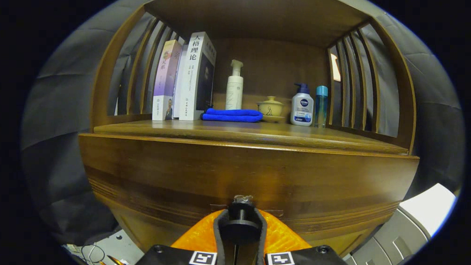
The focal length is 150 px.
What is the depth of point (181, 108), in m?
0.30
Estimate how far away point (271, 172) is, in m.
0.16
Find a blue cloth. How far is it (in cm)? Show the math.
Location: (241, 116)
Endpoints: (202, 114), (262, 116)
Size in the image = sqrt((262 - 202)**2 + (116 - 114)**2) = 60 px
True size ~ 13.4 cm
Depth = focal length * true size / size in the image = 150 * 13.4 / 60 = 33.5 cm
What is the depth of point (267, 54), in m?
0.42
